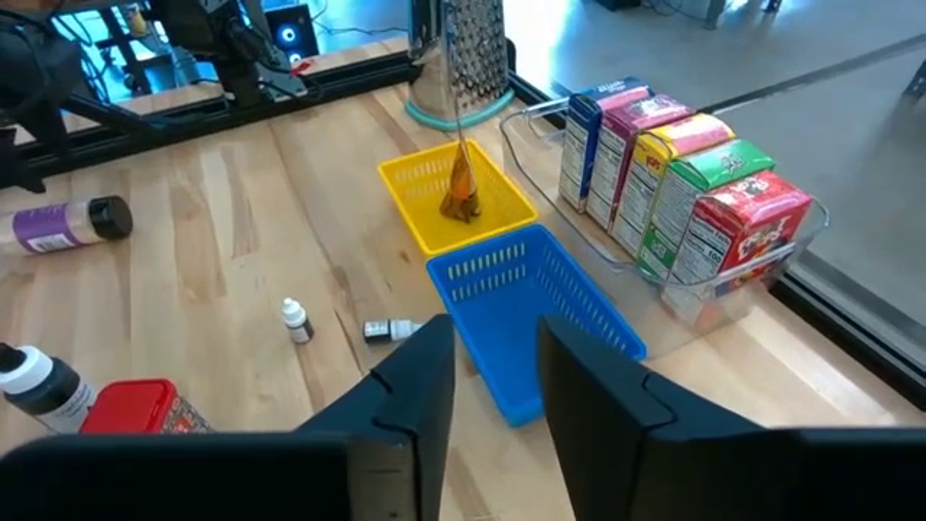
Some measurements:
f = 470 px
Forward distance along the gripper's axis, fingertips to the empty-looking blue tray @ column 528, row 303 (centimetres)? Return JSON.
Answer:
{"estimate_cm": 29.2}
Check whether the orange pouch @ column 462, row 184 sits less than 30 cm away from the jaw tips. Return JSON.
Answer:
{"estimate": false}
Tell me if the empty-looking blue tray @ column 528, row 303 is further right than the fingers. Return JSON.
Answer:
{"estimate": true}
